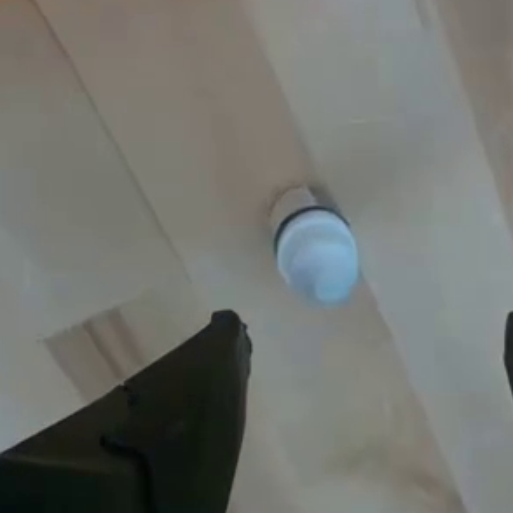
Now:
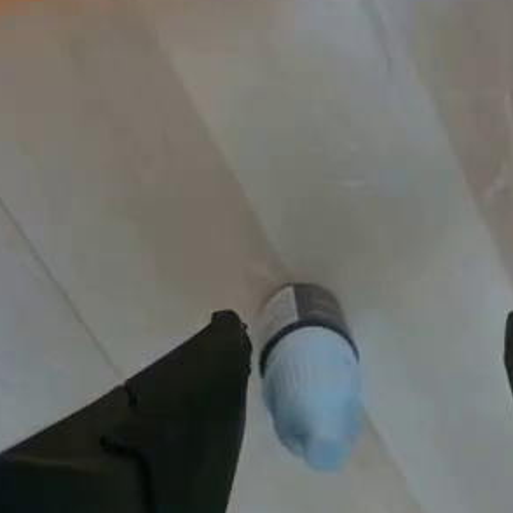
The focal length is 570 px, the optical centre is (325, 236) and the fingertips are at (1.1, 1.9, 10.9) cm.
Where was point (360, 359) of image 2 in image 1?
[356, 243]
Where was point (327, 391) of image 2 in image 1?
[330, 252]
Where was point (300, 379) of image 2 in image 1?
[309, 244]
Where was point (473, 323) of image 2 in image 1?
[464, 235]
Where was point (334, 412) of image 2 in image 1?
[335, 266]
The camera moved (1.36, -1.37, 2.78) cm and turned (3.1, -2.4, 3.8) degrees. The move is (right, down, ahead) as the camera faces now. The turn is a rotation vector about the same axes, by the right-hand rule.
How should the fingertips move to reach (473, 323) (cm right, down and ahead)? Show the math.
Match in image 1: (464, 235)
Lens distortion: small
Without the rotation = (464, 235) rotated by (-3.1, 2.4, -3.8) degrees = (490, 256)
Parallax in y = 256 - 323 = -67 px
Pixels from centre = 256 - 236 = 20 px
Depth = (focal length * move down - pixels from centre * move ahead) / parallax = (570 * (-1.37) - 20 * 2.78) / (-67) = (-780.9 - 55.6) / (-67) = -836.5 / (-67) = 12.5 cm
Right of the camera = (x - centre x) * depth / focal length = (473 - 325) * 12.5 / 570 = 3.2 cm
Down from the camera = (y - centre y) * depth / focal length = (323 - 236) * 12.5 / 570 = 1.9 cm
Offset = (right, down, depth) - fingertips = (3.2, 1.9, 12.5) - (1.1, 1.9, 10.9) = (2.1, 0.0, 1.6) cm
Is that point where the fingertips would close? maybe
